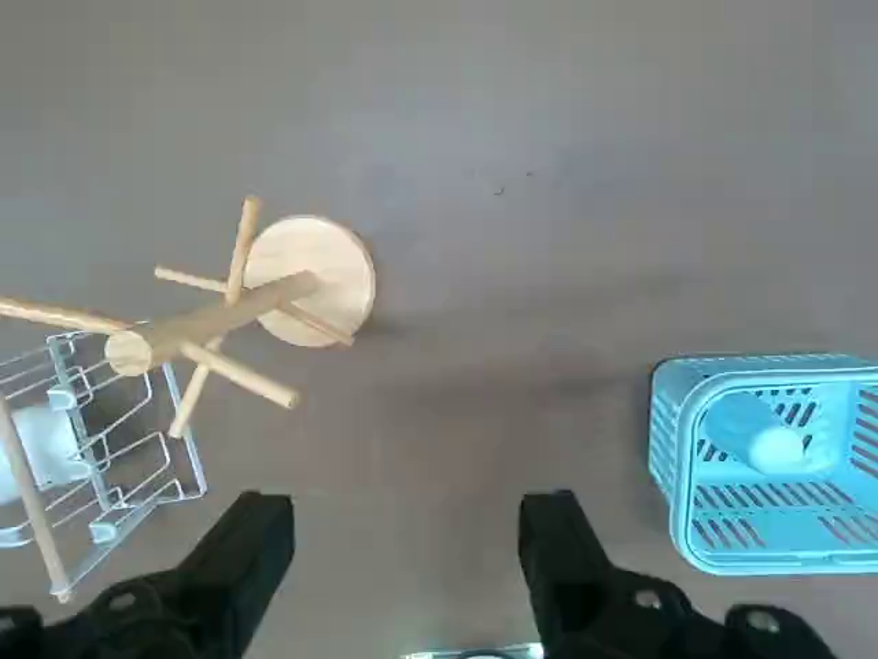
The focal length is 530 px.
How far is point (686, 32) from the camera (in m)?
0.542
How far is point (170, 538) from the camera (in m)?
0.688
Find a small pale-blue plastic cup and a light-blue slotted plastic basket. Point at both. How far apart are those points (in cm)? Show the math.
Small pale-blue plastic cup: pixel (757, 434), depth: about 55.3 cm
Light-blue slotted plastic basket: pixel (698, 537), depth: about 54.4 cm
Offset in the image plane: about 12.4 cm
Depth offset = 55.3 - 54.4 = 0.9 cm
Distance = sqrt(offset in the image plane^2 + depth offset^2) = sqrt(12.4^2 + 0.9^2) = 12.4 cm
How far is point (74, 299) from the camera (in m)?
0.620
